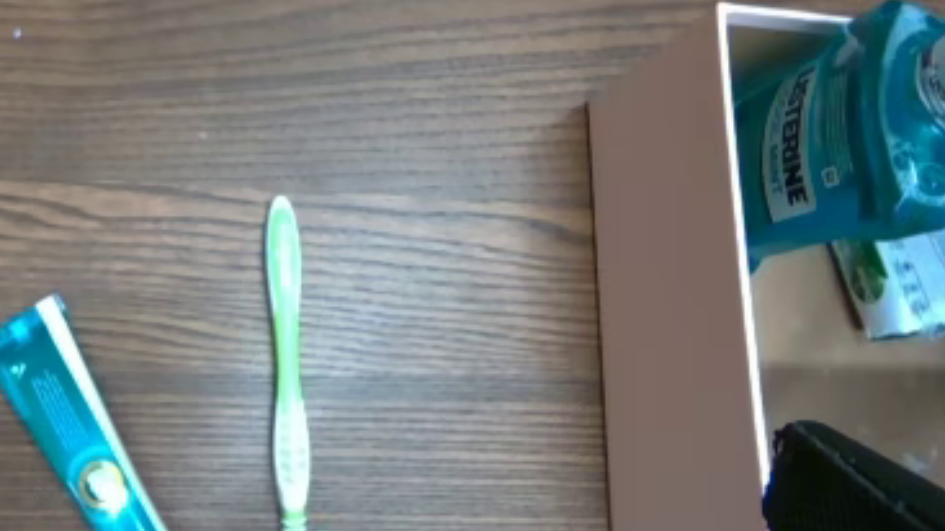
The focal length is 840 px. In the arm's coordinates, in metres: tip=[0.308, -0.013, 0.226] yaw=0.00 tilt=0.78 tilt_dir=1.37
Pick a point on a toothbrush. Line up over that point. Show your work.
Toothbrush: pixel (292, 444)
Where the gripper would land: (240, 425)
Error right in the image ~ 0.019 m
Error up in the image ~ -0.006 m
Image right, in the arm's axes = (cos(yaw), sin(yaw)) = (cos(0.00), sin(0.00)) = (1.000, 0.000)
Image up, in the arm's axes = (-sin(yaw), cos(yaw)) = (0.000, 1.000)
Move = error right * image right + error up * image up = 0.019 * (1.000, 0.000) + (-0.006) * (0.000, 1.000) = (0.019, -0.006) m
Goal = tip + move = (0.308, -0.013) + (0.019, -0.006) = (0.327, -0.019) m
Distance to move = sqrt(0.019**2 + (-0.006)**2) = 0.01992 m
Lined up to begin with (within 0.02 m)? 0.01992 < 0.02, so yes
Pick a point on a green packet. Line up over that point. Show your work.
Green packet: pixel (29, 354)
Where the gripper would land: (240, 425)
Error right in the image ~ -0.077 m
Error up in the image ~ 0.024 m
Image right, in the arm's axes = (cos(yaw), sin(yaw)) = (cos(0.00), sin(0.00)) = (1.000, 0.000)
Image up, in the arm's axes = (-sin(yaw), cos(yaw)) = (0.000, 1.000)
Move = error right * image right + error up * image up = -0.077 * (1.000, 0.000) + 0.024 * (0.000, 1.000) = (-0.077, 0.024) m
Goal = tip + move = (0.308, -0.013) + (-0.077, 0.024) = (0.231, 0.011) m
Distance to move = sqrt((-0.077)**2 + 0.024**2) = 0.081 m
Lined up to begin with (within 0.02 m)? 0.081 >= 0.02, so no
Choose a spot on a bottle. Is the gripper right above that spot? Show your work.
Bottle: pixel (863, 125)
Where the gripper would land: (240, 425)
Error right in the image ~ 0.177 m
Error up in the image ~ 0.089 m
Image right, in the arm's axes = (cos(yaw), sin(yaw)) = (cos(0.00), sin(0.00)) = (1.000, 0.000)
Image up, in the arm's axes = (-sin(yaw), cos(yaw)) = (0.000, 1.000)
Move = error right * image right + error up * image up = 0.177 * (1.000, 0.000) + 0.089 * (0.000, 1.000) = (0.177, 0.089) m
Goal = tip + move = (0.308, -0.013) + (0.177, 0.089) = (0.485, 0.076) m
Distance to move = sqrt(0.177**2 + 0.089**2) = 0.198 m
Lined up (within 0.02 m)? 0.198 >= 0.02, so no
